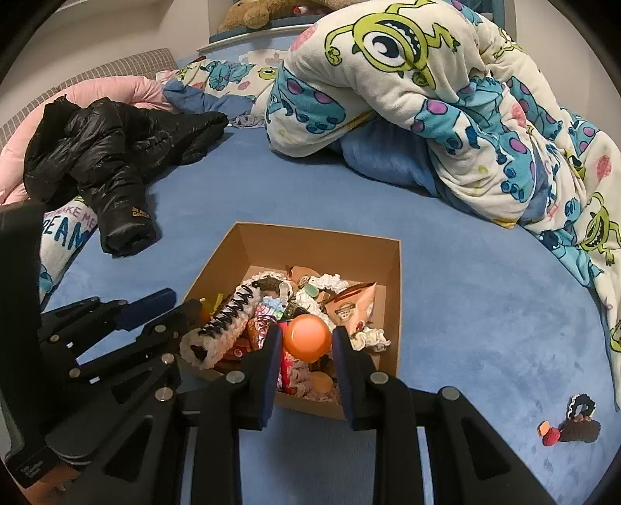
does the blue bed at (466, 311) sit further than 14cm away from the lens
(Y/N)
Y
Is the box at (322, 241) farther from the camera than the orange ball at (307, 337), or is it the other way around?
the box
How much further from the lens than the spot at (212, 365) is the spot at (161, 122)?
roughly 49.2cm
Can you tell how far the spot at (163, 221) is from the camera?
roughly 43.6cm
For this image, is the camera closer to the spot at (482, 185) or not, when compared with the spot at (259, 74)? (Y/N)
Y
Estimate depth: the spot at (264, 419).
roughly 6.7cm
